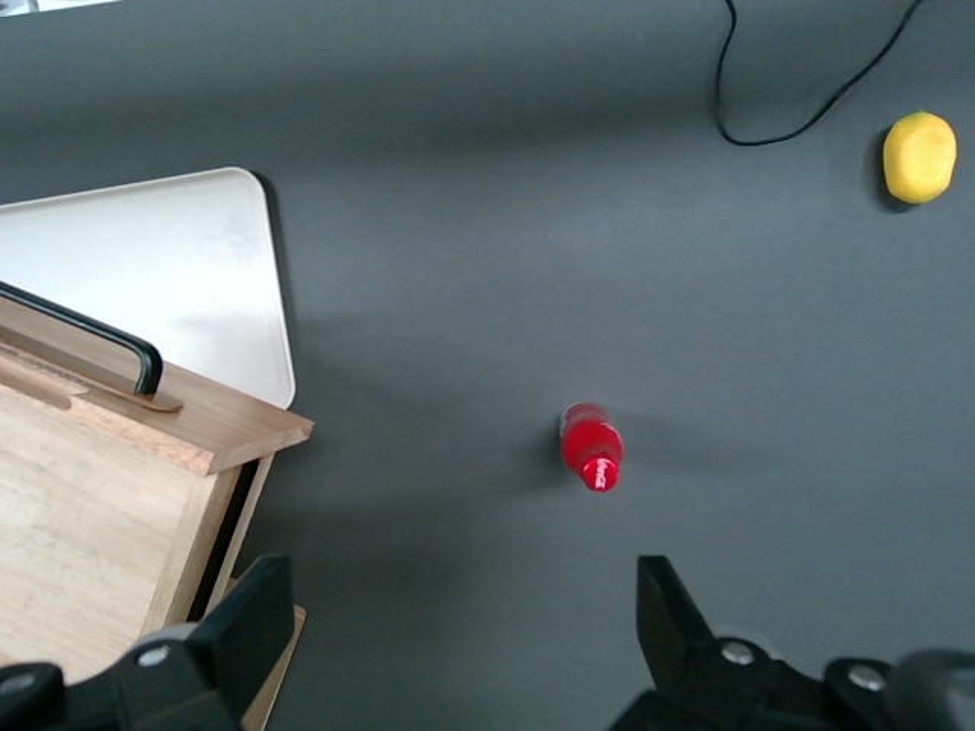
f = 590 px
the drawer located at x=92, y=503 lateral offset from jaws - 29.8 centimeters to the left
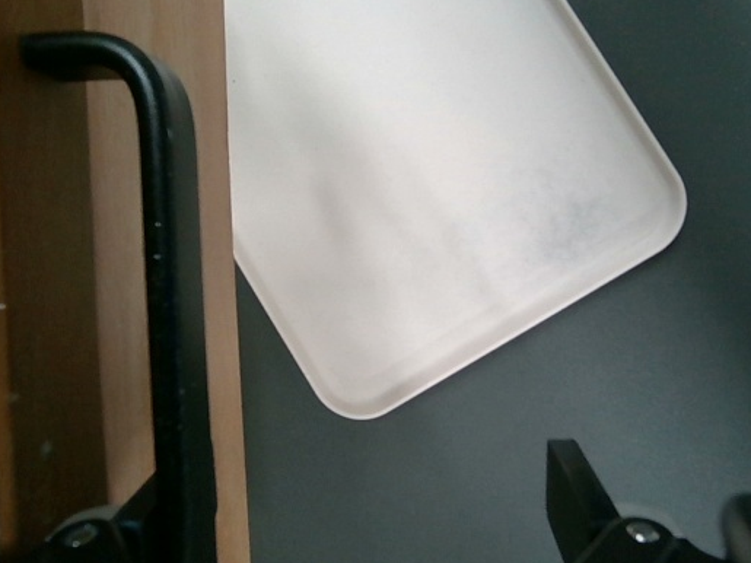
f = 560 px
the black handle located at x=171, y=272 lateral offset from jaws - 3.8 centimeters to the left
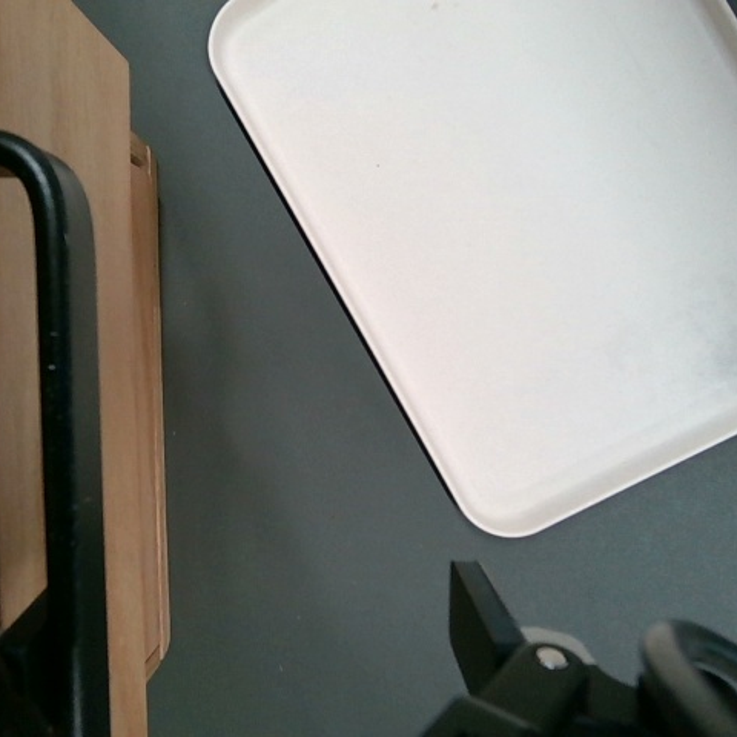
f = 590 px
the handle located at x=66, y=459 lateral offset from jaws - 3.6 centimeters to the left
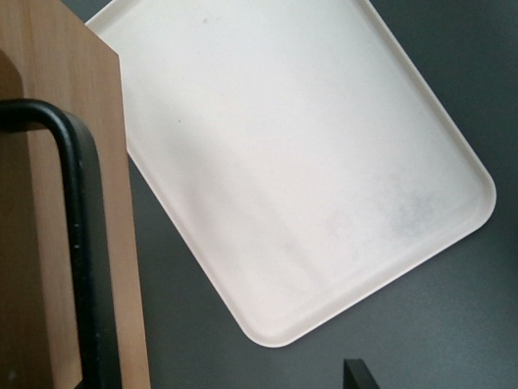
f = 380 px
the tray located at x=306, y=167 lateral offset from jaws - 6.1 centimeters to the right
